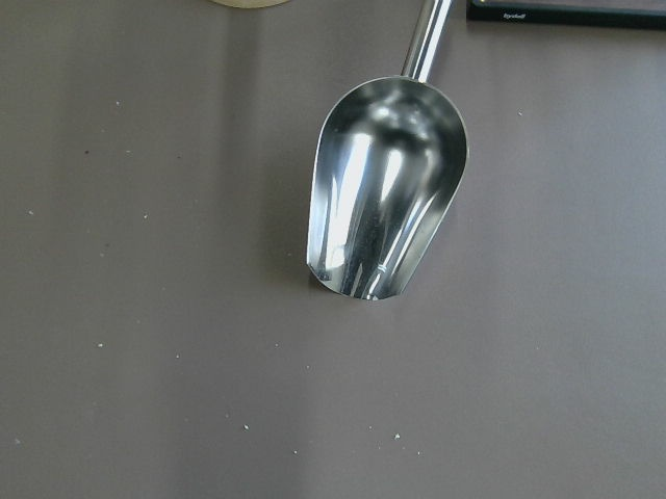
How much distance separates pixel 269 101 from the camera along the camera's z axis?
360 millimetres

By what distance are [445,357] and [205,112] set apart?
0.815ft

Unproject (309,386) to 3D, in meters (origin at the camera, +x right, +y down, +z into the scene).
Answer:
(-0.017, 0.095, 0.329)

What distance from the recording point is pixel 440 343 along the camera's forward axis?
0.331 metres

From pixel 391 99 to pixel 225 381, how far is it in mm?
221

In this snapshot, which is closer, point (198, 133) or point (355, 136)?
point (355, 136)

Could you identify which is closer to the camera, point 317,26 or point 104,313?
point 104,313

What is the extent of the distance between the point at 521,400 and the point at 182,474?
0.233 metres

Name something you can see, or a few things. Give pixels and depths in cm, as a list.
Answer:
- metal scoop (385, 208): 32.0 cm

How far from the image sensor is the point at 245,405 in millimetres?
328

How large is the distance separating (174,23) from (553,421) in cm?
39.9

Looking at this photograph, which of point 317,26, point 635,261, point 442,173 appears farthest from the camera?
point 317,26

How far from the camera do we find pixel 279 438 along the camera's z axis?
32.5cm

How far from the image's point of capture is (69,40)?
1.219ft

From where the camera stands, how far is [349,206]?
0.321 m

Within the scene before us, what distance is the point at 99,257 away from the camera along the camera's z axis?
13.63 inches

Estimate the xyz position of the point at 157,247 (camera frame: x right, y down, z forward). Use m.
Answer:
(-0.127, 0.000, 0.346)

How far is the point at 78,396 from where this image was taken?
332mm
